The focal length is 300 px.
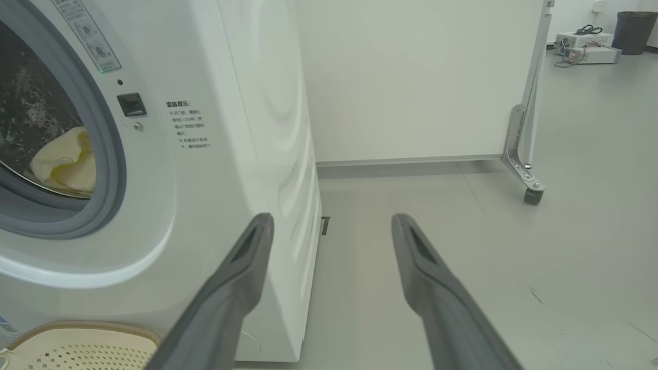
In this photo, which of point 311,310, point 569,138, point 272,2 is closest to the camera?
point 272,2

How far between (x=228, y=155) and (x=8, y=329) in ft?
2.069

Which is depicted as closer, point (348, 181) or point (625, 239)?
point (625, 239)

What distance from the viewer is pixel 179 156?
11.99 inches

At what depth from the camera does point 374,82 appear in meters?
0.924

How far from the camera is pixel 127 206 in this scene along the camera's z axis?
0.365m

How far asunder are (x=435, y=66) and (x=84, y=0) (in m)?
0.833

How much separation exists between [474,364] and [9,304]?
0.724m

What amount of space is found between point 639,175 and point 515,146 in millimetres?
427

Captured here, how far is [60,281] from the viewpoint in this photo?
42.2 cm

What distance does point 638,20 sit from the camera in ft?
9.127

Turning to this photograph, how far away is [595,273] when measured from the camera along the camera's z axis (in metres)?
0.644

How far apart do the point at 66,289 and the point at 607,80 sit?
2874mm

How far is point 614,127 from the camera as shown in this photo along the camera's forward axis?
1331mm

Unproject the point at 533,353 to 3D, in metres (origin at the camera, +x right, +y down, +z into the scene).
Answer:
(0.365, 0.299, 0.505)

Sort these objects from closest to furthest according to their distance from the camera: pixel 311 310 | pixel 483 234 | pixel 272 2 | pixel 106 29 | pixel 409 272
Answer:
pixel 409 272, pixel 106 29, pixel 272 2, pixel 311 310, pixel 483 234

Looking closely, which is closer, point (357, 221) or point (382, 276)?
point (382, 276)

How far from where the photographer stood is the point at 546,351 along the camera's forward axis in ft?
1.658

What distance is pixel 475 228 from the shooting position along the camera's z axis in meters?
0.823

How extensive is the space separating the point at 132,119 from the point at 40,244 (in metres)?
0.279

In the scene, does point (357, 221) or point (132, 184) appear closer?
point (132, 184)

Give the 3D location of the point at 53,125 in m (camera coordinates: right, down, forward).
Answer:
(-0.607, -0.134, 0.648)

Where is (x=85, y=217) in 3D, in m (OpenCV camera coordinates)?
(-0.314, 0.041, 0.372)
